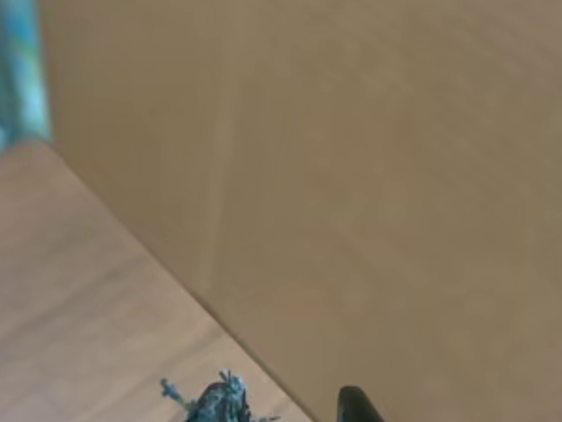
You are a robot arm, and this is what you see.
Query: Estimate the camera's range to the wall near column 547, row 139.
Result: about 20.4 cm
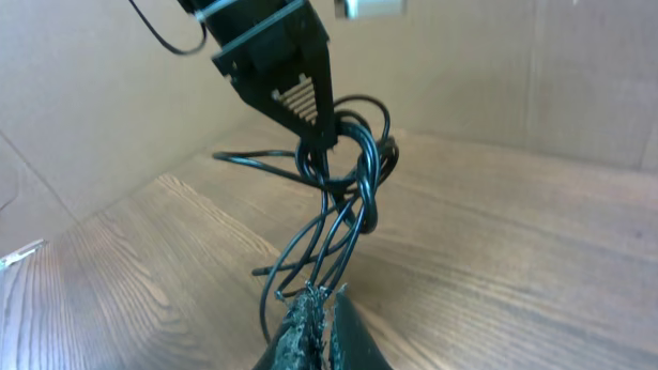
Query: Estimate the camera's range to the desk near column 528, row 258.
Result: about 40.2 cm
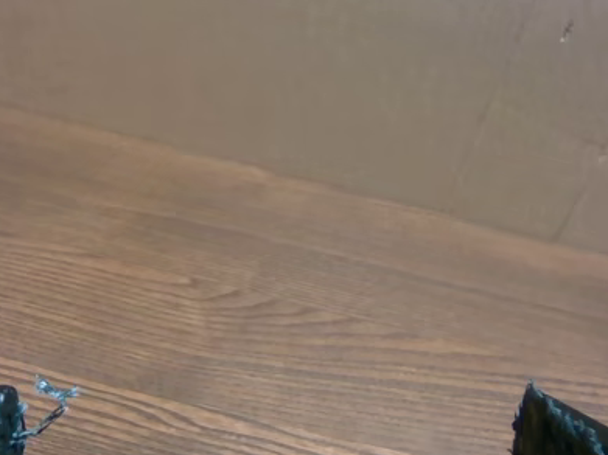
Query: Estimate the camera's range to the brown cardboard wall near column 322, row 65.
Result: about 57.1 cm
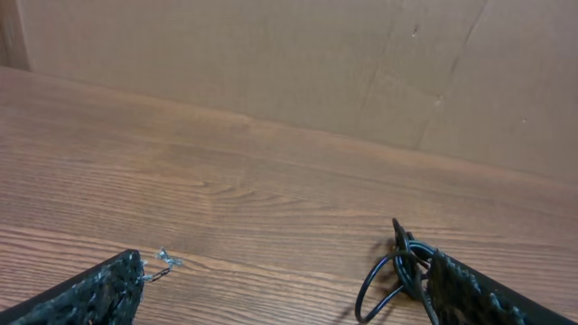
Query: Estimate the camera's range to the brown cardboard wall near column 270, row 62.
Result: about 56.8 cm
